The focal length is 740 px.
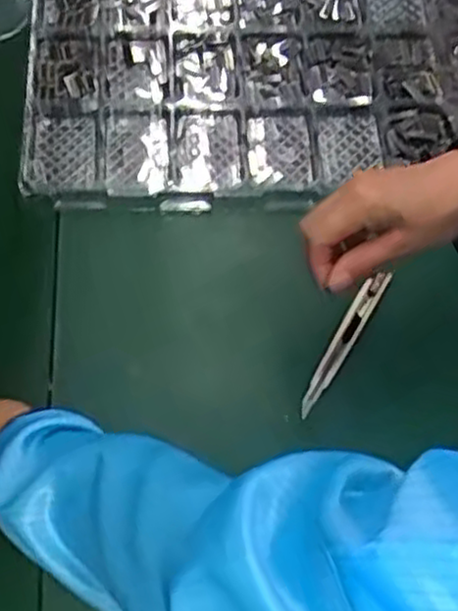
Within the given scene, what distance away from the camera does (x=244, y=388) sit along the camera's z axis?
61.9cm

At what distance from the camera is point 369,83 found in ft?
2.521

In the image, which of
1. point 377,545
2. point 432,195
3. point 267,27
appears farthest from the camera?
point 267,27

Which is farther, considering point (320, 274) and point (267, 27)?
point (267, 27)

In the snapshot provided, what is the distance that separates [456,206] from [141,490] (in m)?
0.273

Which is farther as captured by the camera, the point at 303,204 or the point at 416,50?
the point at 416,50

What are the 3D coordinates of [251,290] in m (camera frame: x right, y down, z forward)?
(0.019, -0.013, 0.645)

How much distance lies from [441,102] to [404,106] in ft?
0.133

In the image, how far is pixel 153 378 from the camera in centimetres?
60.0

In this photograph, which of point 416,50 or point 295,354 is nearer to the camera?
point 295,354

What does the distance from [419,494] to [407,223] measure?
0.865ft

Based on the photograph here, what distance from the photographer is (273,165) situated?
73.4 cm

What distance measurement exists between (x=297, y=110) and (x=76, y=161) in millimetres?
230

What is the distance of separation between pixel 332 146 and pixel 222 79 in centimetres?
13.5

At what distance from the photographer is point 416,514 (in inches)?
10.23

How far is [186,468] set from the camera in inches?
15.42

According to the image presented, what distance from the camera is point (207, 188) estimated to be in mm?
718

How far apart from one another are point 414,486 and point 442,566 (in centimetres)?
2.9

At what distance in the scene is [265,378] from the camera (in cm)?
62.7

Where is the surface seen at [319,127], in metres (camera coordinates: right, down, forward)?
(0.091, -0.180, 0.749)

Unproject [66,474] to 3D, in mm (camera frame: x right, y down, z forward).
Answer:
(-93, 96, 422)

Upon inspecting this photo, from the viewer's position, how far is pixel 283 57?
0.779 m

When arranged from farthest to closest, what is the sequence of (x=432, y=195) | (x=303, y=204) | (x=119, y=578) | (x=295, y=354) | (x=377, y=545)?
(x=303, y=204)
(x=295, y=354)
(x=432, y=195)
(x=119, y=578)
(x=377, y=545)
